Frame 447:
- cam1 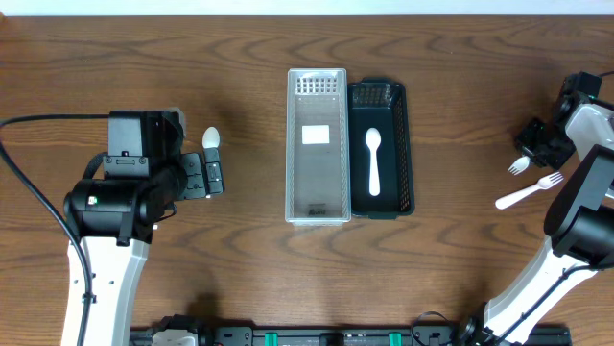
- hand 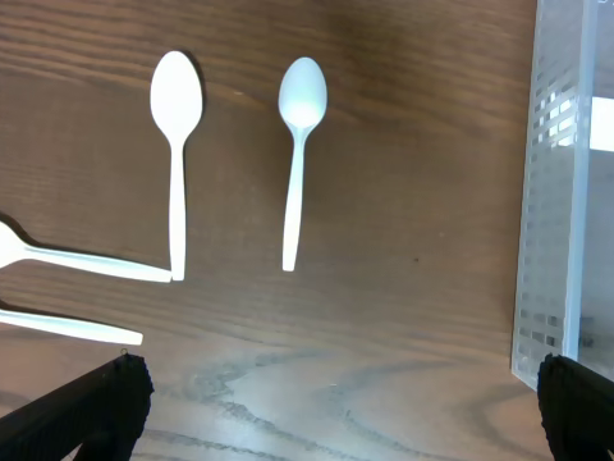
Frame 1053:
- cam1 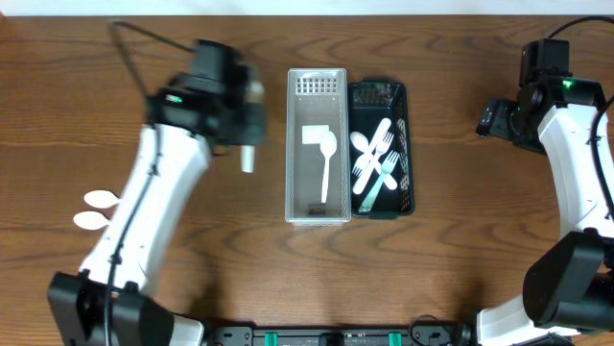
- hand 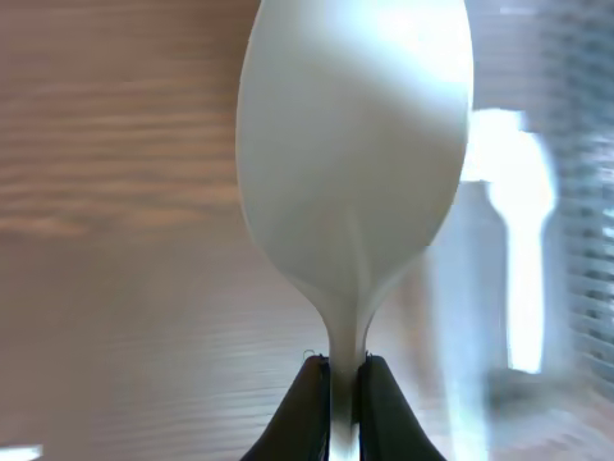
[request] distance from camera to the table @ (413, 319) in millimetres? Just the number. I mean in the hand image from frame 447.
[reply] 319
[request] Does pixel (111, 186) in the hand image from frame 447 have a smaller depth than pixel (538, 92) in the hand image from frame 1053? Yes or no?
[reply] No
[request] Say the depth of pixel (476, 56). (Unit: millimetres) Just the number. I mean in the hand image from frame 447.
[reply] 334
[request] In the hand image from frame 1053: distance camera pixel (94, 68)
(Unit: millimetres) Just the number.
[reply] 275
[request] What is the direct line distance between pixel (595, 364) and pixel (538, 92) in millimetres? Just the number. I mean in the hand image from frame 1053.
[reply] 197
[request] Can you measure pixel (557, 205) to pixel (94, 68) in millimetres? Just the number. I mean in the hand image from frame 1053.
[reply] 326
